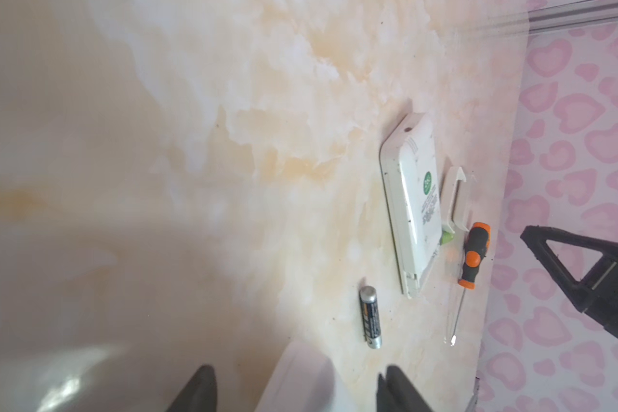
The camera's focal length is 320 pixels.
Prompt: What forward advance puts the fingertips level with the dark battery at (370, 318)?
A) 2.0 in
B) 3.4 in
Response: B)

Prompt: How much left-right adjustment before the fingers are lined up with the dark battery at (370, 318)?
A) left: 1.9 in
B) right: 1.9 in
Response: B)

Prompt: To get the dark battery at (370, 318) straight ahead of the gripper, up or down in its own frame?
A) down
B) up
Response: A)

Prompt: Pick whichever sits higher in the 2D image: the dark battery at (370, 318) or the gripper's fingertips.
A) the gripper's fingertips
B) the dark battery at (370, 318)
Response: B)

